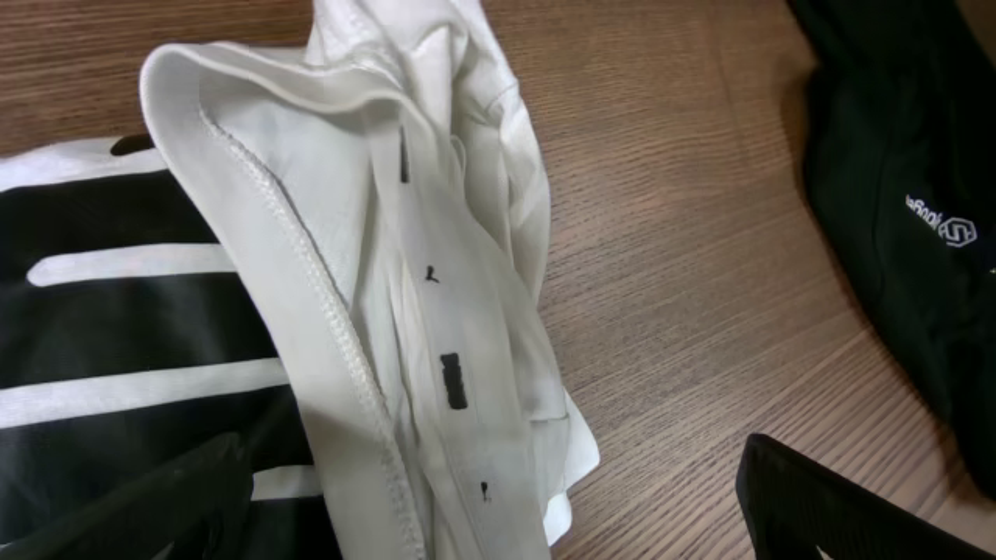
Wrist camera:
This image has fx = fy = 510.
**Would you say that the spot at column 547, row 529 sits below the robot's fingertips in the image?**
Yes.

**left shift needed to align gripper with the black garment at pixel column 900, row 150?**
No.

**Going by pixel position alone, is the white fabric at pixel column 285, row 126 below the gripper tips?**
No.

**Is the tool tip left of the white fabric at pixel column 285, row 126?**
No.

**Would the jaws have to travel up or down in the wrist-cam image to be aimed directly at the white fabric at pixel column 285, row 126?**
Up.

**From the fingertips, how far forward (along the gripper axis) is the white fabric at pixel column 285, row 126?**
Around 3.0 inches.

